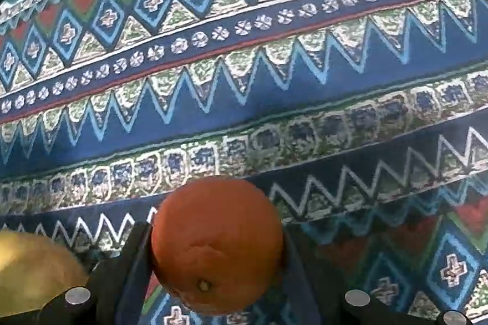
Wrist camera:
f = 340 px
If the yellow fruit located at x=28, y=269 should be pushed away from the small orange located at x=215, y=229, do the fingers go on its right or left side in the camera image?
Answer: right
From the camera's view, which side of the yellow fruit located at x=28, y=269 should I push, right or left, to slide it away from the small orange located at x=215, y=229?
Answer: right
